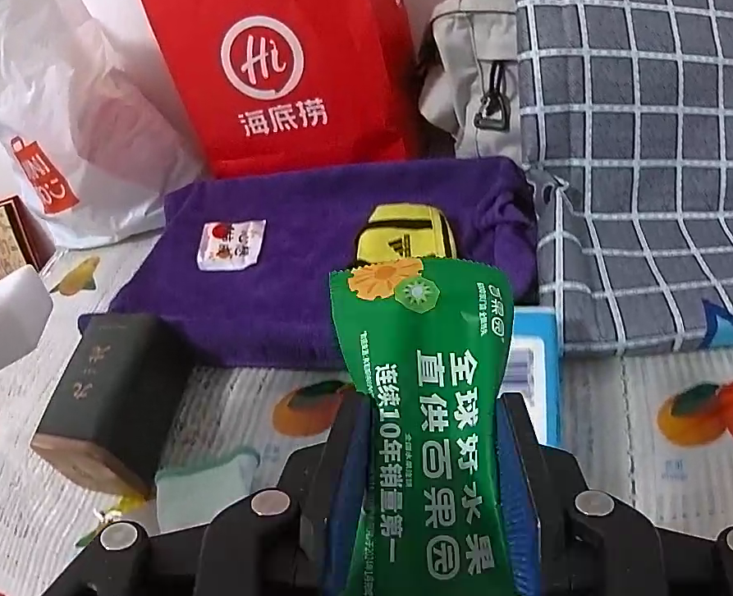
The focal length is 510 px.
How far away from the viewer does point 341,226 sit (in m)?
0.458

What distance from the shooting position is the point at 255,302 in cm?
41.5

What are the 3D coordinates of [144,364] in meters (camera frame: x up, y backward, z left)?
(-0.046, -0.324, 0.155)

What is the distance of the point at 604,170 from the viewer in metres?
0.345

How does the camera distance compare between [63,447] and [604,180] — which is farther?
[604,180]

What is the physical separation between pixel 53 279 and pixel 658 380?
645 millimetres

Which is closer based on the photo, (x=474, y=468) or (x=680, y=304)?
(x=474, y=468)

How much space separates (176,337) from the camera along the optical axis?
36.1 cm

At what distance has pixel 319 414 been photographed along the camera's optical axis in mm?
326

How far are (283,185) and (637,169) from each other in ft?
1.080

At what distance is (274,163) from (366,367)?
42.6cm

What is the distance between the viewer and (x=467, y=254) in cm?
39.1

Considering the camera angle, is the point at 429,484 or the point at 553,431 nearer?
the point at 429,484

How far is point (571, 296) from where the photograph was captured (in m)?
0.297

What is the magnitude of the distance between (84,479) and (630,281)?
406 millimetres

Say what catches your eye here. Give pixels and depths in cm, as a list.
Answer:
- grey checked cushion [669,115]: 31.7 cm
- dark box [110,402]: 29.5 cm

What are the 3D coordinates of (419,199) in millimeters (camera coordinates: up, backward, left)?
(89, -451, -48)

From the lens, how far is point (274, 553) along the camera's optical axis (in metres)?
0.073
